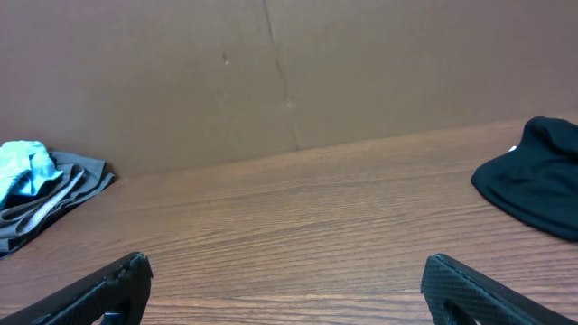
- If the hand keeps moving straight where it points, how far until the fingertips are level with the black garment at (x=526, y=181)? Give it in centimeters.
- 25.3 cm.
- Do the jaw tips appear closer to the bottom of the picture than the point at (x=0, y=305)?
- No.
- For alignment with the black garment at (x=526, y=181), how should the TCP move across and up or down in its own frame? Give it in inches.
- 11.9 in to the right and 4.1 in down.
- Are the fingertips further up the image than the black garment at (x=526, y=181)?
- No.
